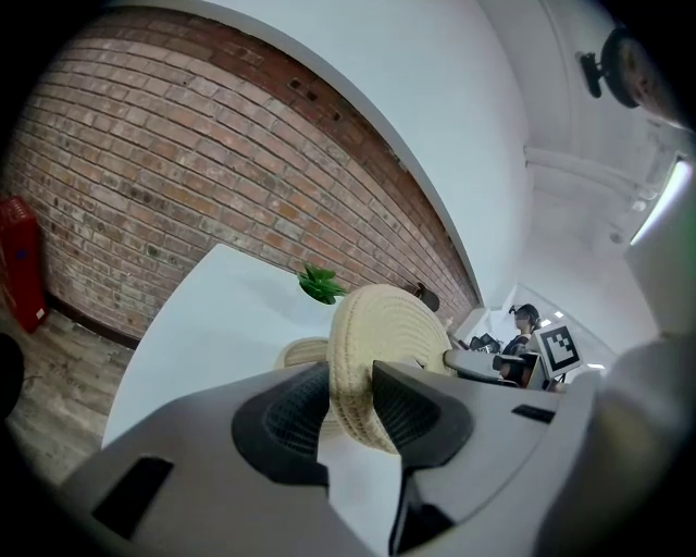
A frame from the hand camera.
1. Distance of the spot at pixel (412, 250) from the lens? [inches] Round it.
about 39 inches
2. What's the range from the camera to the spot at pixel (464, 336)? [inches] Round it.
about 89 inches
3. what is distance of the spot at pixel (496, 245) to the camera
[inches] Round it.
about 52 inches
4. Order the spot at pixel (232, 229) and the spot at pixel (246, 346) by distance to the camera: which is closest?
the spot at pixel (246, 346)
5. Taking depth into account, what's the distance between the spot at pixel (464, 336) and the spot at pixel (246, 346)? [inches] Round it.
about 116 inches
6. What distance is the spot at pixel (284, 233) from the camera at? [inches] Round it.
about 24 inches
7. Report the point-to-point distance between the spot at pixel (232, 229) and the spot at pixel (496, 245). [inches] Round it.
about 82 inches
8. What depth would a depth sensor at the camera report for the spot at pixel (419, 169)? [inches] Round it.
about 24 inches
